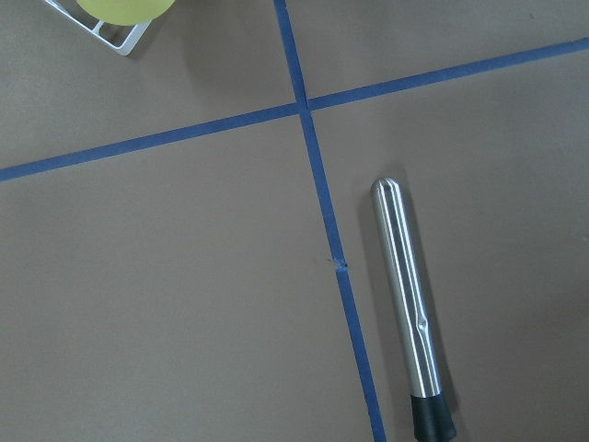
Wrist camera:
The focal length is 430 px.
How far away from the viewer does the point at (494,37) sit? Use a full sentence.
The point at (494,37) appears at a camera distance of 36.1 cm.
What is the distance between the point at (172,250) and the point at (413,187), measured point to point? Use a full sentence.
The distance of the point at (172,250) from the point at (413,187) is about 20.9 cm.
Could you tell me how far apart the point at (571,178) and the point at (155,197) really are? Use a full sentence.
In the real scene, the point at (571,178) and the point at (155,197) are separated by 35.0 cm, point to point.
What's the distance to the point at (155,197) from the camera position? Use a full sentence.
In camera coordinates, the point at (155,197) has a depth of 35.9 cm.
How far off is the point at (245,108) from whoever took this picture? Use a full sentence.
The range from the camera to the point at (245,108) is 36.0 cm.
camera to the point at (172,250) distance pls
Use a full sentence.
The range from the camera to the point at (172,250) is 35.8 cm.
What distance is the point at (413,187) from the camera at? Use a full sentence.
The point at (413,187) lies at roughly 35.9 cm from the camera.
